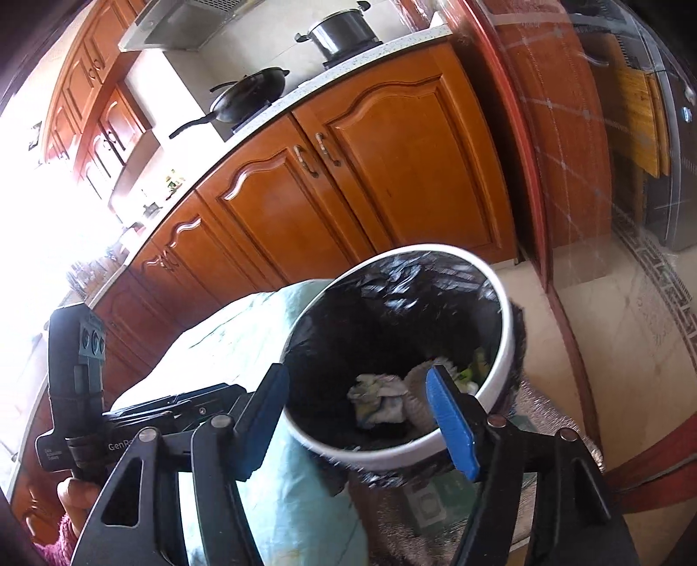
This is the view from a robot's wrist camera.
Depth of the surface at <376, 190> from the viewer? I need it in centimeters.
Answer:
72.0cm
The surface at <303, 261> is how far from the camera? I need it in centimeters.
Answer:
95.0cm
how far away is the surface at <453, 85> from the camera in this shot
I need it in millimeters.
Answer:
460mm
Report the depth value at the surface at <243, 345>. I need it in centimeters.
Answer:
36.1cm
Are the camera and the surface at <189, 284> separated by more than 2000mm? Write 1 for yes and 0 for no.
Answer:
0
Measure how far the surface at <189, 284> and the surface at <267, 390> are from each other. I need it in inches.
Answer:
52.9in
